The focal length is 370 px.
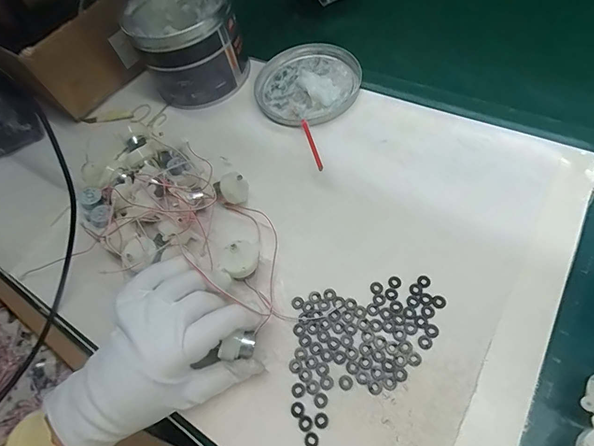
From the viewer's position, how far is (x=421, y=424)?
27.3 cm

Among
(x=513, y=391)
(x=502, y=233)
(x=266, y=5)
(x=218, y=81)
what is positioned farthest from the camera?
(x=266, y=5)

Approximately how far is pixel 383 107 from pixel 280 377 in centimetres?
30.5

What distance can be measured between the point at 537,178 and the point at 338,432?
0.28 metres

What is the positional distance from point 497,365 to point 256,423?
0.18 m

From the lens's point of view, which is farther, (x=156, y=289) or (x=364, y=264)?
(x=364, y=264)

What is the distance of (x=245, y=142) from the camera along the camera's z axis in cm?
42.6

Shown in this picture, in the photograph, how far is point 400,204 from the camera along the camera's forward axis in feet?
1.18

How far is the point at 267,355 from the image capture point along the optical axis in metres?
0.31

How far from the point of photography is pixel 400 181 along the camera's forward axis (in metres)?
0.37

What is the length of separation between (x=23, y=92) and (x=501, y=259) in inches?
22.98

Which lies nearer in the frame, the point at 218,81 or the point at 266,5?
the point at 218,81

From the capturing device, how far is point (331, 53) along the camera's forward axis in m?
0.48

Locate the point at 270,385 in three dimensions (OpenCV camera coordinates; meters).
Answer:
(-0.021, 0.127, 0.298)

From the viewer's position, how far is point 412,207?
0.36 metres

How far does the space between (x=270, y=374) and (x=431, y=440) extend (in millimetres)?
123

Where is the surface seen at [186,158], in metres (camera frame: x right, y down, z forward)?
(-0.118, -0.069, 0.392)

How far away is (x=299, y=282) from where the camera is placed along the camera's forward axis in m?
0.34

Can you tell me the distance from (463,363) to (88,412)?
0.28 m

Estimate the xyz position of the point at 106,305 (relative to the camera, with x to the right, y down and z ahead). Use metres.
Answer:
(-0.186, 0.079, 0.364)

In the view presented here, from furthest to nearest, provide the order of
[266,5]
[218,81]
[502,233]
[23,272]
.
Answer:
[266,5]
[218,81]
[23,272]
[502,233]

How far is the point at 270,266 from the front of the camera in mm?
347

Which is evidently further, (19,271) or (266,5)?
(266,5)
